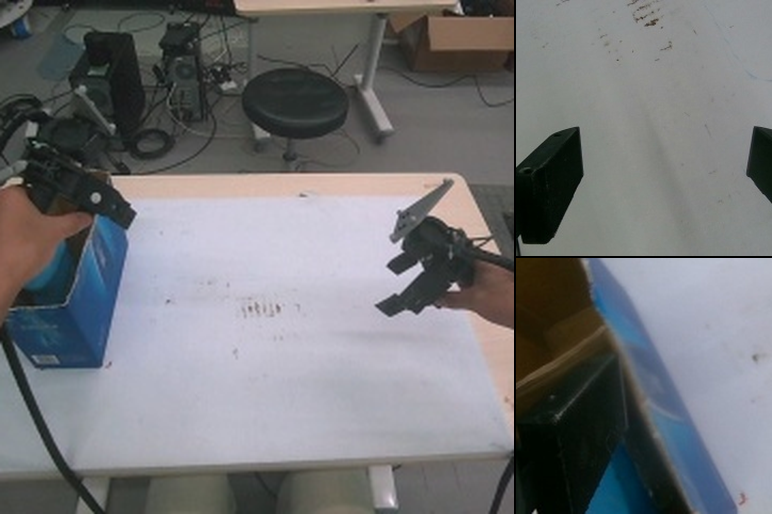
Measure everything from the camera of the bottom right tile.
How much distance separates the camera from the spot at pixel 592,258? Reply in plain English.

That's 24.3 cm.

The spot at pixel 674,298 is how far from the camera? Reply in plain English.

Close to 34.6 cm.

For this image, determine the depth of the spot at pixel 695,369. Reply in plain English.

It's about 33.6 cm away.

Please tell me the depth of the spot at pixel 699,315 as seen from the camera. Reply in plain English.

I'd estimate 33.9 cm.

Need depth of the spot at pixel 643,309 from the camera. Reply in plain English.

Approximately 35.3 cm.

What's the z-distance of the spot at pixel 767,435 from the camera? Reply in plain English.

The camera is 31.4 cm from the spot at pixel 767,435.

Under 70 cm from the camera, the spot at pixel 531,317?

yep

Now find how far the spot at pixel 674,298 is from the spot at pixel 531,317. Reply in plain English.

I'd say 13.6 cm.

